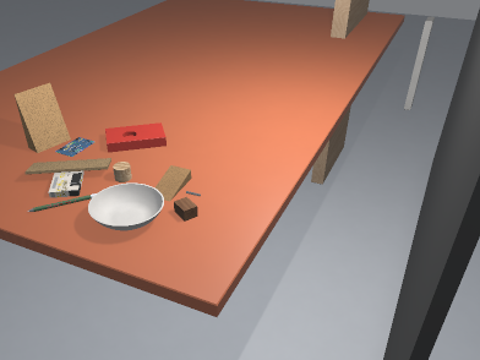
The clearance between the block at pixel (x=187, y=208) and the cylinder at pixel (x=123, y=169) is 15.7 cm.
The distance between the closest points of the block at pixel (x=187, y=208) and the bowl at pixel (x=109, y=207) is 2.2 cm.
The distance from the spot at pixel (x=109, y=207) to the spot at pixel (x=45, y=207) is 12.9 cm.
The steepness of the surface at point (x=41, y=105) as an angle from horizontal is 73°.
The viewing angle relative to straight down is 58°.
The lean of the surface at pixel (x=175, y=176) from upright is 77°.
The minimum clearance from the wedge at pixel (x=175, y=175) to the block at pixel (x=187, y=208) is 3.6 cm.
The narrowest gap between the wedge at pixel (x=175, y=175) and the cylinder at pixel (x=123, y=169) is 7.0 cm.
